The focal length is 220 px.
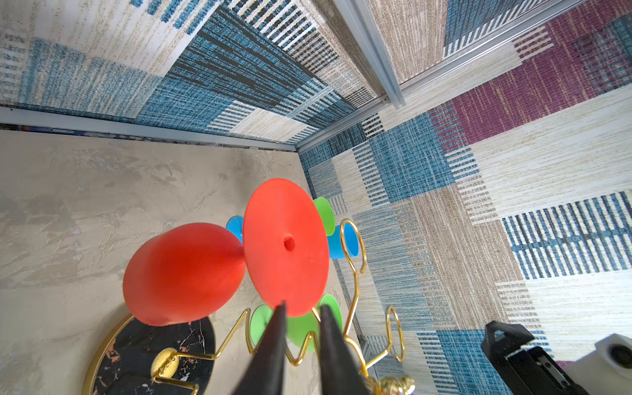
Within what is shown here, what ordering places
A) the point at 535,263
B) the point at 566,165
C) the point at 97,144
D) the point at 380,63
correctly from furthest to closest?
1. the point at 535,263
2. the point at 566,165
3. the point at 380,63
4. the point at 97,144

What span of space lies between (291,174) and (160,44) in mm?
494

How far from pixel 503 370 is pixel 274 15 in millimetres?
563

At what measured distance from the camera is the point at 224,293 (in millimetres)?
181

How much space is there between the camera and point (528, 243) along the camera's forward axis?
0.571 meters

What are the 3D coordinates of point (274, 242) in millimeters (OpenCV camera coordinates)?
(-16, 25, 118)

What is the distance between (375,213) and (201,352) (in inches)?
24.18

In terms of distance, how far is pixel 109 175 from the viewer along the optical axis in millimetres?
329

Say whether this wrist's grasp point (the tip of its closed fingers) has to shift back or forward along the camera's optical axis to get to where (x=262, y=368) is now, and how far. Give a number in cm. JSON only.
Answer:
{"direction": "back", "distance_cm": 3.0}

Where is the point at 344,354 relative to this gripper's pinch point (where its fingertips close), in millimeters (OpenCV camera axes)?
(14, -3, -25)

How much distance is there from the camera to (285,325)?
0.264 ft

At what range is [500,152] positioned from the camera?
58.4 cm

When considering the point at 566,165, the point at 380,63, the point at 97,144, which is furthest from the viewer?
the point at 566,165

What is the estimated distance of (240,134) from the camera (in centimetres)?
60.7

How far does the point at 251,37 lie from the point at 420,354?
95.1 cm

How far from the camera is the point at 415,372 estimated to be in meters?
0.750

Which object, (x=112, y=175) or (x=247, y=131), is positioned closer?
(x=112, y=175)

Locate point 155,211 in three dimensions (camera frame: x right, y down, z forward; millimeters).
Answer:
(-244, 32, 366)

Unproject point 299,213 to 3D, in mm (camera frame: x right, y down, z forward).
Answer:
(-3, 13, 143)

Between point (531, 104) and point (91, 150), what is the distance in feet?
2.995

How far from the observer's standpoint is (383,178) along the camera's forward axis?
74.5 cm

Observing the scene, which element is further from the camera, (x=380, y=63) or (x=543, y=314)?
(x=543, y=314)

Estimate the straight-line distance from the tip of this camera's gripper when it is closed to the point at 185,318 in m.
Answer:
0.130

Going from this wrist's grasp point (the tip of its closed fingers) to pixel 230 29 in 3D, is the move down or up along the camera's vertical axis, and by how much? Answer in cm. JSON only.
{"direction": "up", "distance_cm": 25.8}

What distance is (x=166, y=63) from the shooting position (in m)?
0.316

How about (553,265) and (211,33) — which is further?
(553,265)

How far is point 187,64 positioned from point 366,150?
1.925 ft
